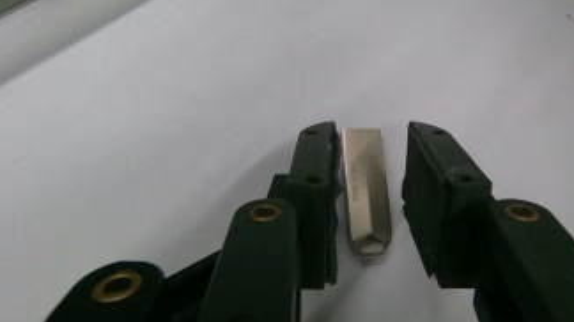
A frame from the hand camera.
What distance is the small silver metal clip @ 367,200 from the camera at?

The z-distance from the camera to the small silver metal clip @ 367,200 is 0.108 m.

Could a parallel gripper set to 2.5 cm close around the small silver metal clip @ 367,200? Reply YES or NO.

YES

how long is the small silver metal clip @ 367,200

From one end to the other, the small silver metal clip @ 367,200 is roughly 0.037 m.

